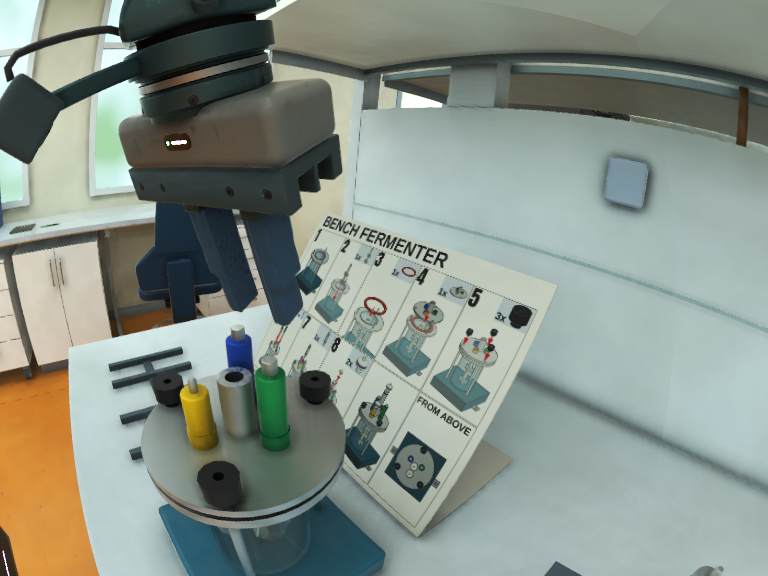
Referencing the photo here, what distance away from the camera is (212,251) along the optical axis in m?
0.196

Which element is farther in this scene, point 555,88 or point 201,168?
point 555,88

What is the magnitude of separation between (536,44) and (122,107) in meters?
2.806

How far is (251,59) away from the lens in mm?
125

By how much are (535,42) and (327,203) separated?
3.299 meters

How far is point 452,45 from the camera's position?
56.7 centimetres

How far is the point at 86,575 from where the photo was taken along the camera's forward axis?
2.316ft

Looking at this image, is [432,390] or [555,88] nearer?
[432,390]

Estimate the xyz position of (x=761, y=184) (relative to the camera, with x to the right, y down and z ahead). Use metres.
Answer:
(0.532, -0.146, 0.315)

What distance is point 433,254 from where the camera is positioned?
0.454 m

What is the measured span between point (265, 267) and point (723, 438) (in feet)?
2.283

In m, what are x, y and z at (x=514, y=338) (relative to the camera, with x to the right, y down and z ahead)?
(0.130, 0.050, 0.353)

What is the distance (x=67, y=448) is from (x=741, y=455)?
2.314m

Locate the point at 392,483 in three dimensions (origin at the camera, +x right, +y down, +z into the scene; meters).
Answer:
(0.009, 0.218, 0.376)

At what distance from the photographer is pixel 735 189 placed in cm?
34.9

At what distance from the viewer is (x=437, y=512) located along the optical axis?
37.0 centimetres

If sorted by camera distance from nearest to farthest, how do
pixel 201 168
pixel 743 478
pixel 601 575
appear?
1. pixel 201 168
2. pixel 601 575
3. pixel 743 478

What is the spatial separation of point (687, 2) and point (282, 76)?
3.290m

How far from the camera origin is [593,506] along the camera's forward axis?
0.368 meters

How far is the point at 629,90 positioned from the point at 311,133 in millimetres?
759

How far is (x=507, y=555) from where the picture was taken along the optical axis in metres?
0.312

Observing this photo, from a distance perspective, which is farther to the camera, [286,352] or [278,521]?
[286,352]

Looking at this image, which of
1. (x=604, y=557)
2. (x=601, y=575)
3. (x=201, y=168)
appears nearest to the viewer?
(x=201, y=168)
